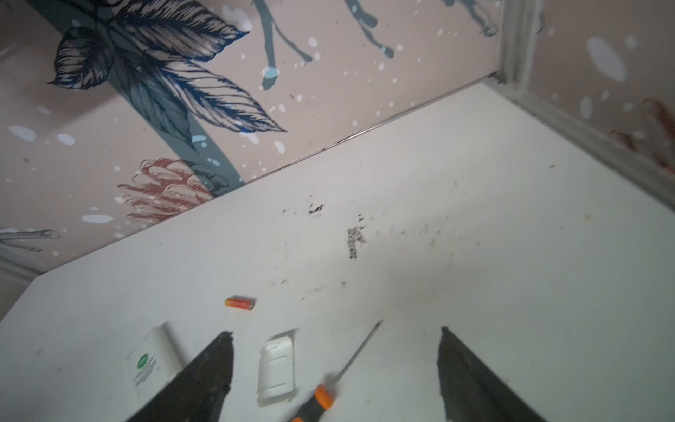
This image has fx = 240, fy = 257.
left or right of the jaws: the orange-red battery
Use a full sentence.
Horizontally, the orange-red battery is offset from the gripper to the left.
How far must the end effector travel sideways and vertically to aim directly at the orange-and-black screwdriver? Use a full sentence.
You point straight at the orange-and-black screwdriver after moving 0.5 inches to the left and 5.7 inches down.
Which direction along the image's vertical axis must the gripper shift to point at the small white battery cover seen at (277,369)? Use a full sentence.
In the camera picture, the vertical way to aim at the small white battery cover is down.
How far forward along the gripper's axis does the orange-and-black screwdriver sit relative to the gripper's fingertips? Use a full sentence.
The approach-axis offset between the TCP and the orange-and-black screwdriver is 2.1 inches.
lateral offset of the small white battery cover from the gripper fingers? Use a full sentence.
Centering the tool tip on the small white battery cover calls for a sideways translation of 2.4 inches to the left.
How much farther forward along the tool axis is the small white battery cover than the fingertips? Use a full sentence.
The small white battery cover lies ahead of the gripper tips, along the gripper axis, by 3.5 inches.
